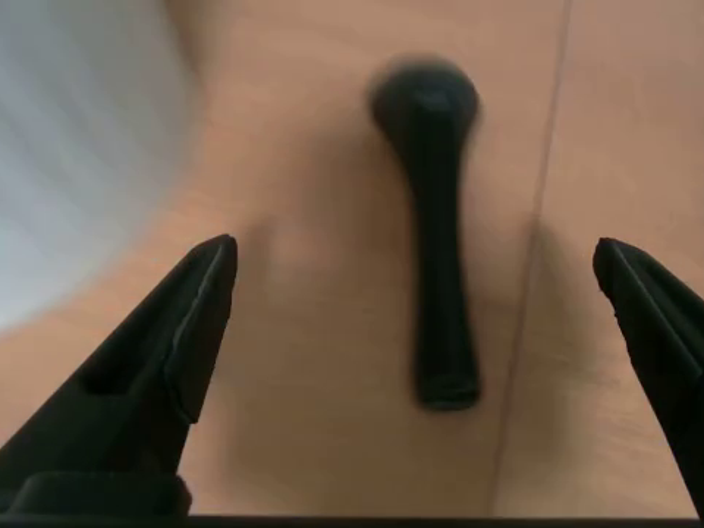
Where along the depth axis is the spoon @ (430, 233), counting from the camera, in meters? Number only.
0.173
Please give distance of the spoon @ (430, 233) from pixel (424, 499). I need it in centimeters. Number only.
8.7
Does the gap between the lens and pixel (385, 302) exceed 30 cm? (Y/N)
N
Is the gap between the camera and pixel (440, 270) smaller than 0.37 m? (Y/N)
Y
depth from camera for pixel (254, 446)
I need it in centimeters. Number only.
14.9
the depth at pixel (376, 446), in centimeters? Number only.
14.9
